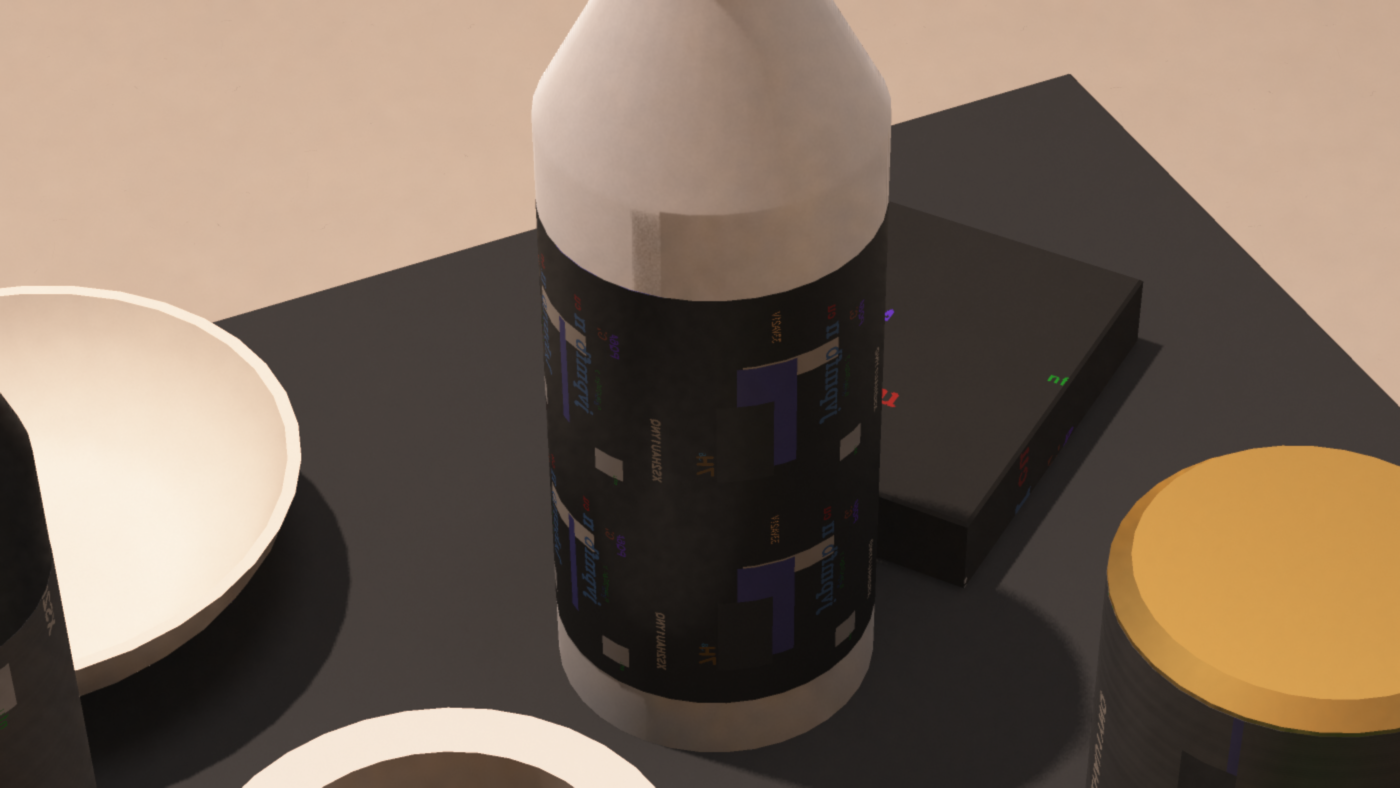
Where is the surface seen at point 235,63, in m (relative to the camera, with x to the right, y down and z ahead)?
(-0.295, -0.210, 2.072)

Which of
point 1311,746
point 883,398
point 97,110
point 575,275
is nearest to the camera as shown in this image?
point 1311,746

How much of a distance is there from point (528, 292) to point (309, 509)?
94mm

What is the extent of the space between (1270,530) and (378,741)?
193 millimetres

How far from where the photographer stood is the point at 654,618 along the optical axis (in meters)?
0.68

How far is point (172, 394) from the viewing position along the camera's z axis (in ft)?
2.50

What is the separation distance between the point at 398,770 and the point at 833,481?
10.7 cm

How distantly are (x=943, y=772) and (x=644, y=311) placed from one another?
134 mm

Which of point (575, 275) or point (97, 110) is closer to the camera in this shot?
point (575, 275)

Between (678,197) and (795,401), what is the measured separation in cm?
5.6

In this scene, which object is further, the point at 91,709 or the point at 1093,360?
the point at 1093,360

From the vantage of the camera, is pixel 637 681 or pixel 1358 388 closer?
pixel 637 681

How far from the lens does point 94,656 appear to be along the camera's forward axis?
675mm

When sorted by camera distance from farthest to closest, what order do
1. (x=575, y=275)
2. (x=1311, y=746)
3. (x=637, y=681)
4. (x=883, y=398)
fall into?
(x=883, y=398)
(x=637, y=681)
(x=575, y=275)
(x=1311, y=746)

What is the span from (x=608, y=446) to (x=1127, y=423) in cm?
17.6

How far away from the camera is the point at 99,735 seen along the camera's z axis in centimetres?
70.6

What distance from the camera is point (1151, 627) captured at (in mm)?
573

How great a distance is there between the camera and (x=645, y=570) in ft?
2.20

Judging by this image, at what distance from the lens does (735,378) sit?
633 millimetres

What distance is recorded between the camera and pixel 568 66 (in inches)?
24.43

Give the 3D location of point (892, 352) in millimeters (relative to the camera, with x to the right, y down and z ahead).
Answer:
(45, -10, 771)

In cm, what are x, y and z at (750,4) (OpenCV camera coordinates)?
(0.9, -7.2, 60.0)

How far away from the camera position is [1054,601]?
0.73 meters
